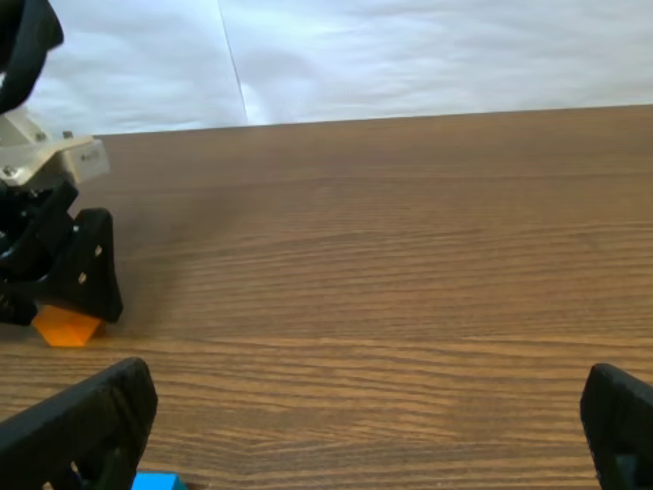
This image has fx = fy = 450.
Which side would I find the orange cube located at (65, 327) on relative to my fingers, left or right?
left

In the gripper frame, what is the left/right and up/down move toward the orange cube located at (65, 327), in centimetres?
left 21.4 centimetres / down 12.1 centimetres

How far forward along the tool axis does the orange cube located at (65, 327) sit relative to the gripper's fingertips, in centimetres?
about 17.1 centimetres

